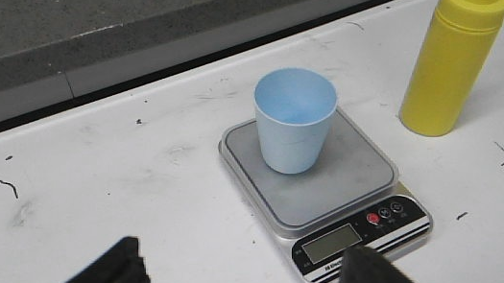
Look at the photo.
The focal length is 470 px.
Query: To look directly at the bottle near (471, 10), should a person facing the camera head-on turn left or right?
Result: left
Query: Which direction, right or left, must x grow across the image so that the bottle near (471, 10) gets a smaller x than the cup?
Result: left
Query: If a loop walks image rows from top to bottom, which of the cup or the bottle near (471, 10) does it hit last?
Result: the cup
